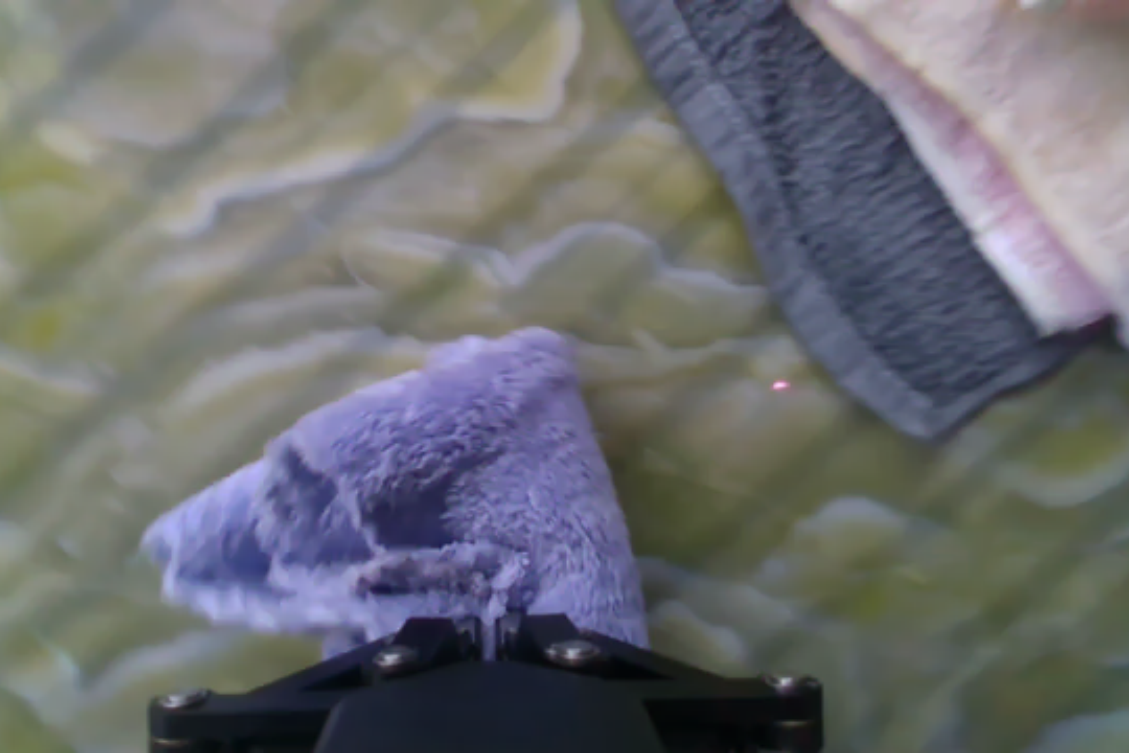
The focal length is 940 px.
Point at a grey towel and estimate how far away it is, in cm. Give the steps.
Pixel: (908, 321)
Edges: (758, 255), (897, 132)
Apparent size = sqrt((897 - 758)**2 + (255 - 132)**2) = 186 px
True size ~ 5.4 cm
Depth = focal length * true size / apparent size = 940 * 5.4 / 186 = 27.3 cm
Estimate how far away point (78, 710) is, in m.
0.301
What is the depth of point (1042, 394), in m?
0.294
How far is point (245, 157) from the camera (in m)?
0.291
